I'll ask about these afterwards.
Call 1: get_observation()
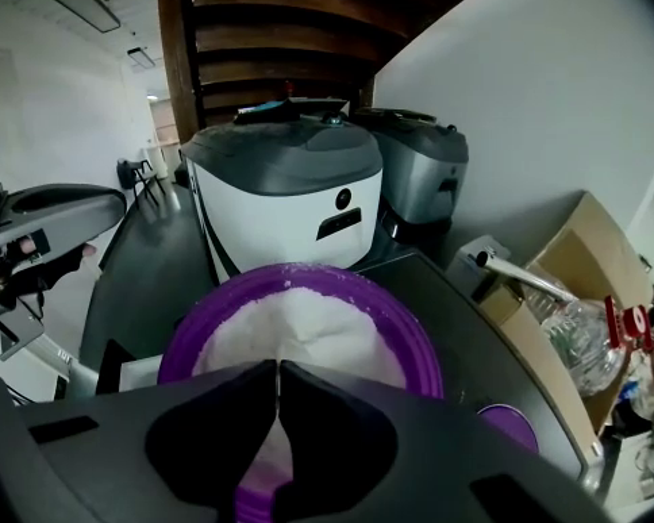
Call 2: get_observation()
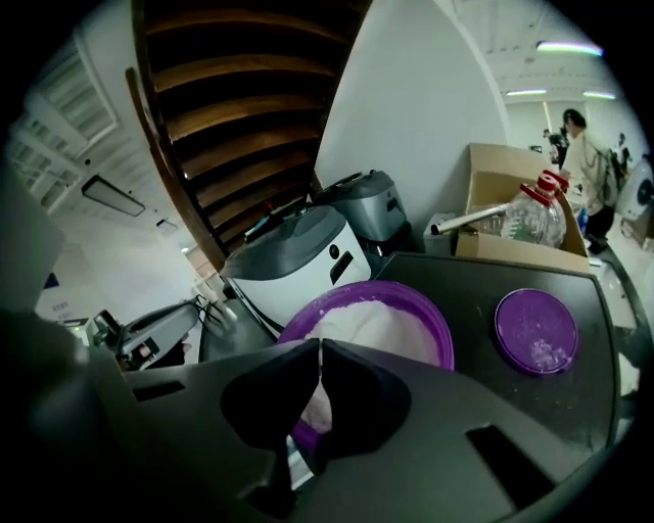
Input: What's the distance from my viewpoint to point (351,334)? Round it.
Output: 18 cm
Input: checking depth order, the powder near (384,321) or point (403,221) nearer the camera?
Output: The powder near (384,321)
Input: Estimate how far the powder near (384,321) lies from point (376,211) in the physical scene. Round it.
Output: 84 cm
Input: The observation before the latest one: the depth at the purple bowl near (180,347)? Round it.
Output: 10 cm
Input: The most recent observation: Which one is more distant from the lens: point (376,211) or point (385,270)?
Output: Point (376,211)
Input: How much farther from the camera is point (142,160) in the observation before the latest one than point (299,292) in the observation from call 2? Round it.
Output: 192 cm
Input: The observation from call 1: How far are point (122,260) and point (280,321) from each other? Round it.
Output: 234 cm
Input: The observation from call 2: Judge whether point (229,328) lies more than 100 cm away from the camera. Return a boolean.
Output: True
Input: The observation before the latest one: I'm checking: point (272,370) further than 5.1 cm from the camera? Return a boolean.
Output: True
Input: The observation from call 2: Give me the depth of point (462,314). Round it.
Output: 23 cm
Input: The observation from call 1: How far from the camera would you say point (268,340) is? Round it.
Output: 14 cm
